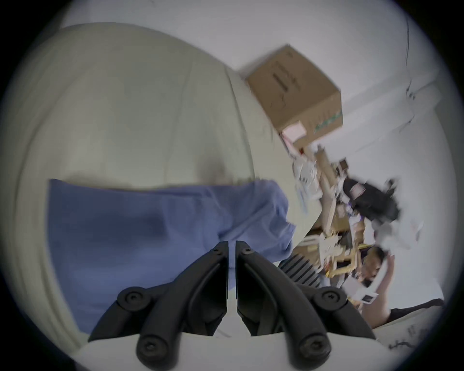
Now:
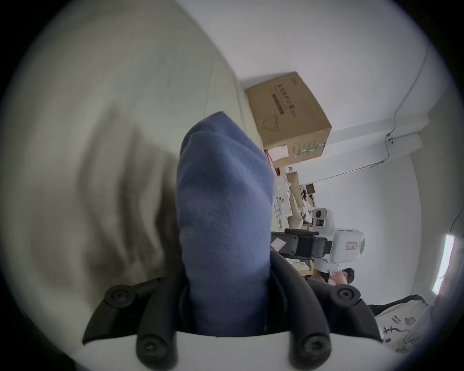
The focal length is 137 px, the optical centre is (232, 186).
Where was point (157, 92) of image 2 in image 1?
[127, 121]
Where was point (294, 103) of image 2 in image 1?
[296, 77]
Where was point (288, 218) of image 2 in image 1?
[321, 199]
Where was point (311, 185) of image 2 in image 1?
[344, 160]
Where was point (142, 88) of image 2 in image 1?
[114, 124]
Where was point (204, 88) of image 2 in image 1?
[178, 96]
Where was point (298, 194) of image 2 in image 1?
[330, 172]
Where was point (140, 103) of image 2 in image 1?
[114, 136]
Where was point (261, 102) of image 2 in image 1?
[263, 85]
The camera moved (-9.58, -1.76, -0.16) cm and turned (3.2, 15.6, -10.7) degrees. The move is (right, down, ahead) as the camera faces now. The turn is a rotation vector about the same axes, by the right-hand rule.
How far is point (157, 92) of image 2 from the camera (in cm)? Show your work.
In image 1: (127, 121)
Lens distortion: too large to triangulate
Estimated depth ≈ 12.1 cm
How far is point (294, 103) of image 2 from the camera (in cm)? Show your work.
In image 1: (296, 77)
Lens distortion: too large to triangulate
Estimated depth ≈ 80.6 cm
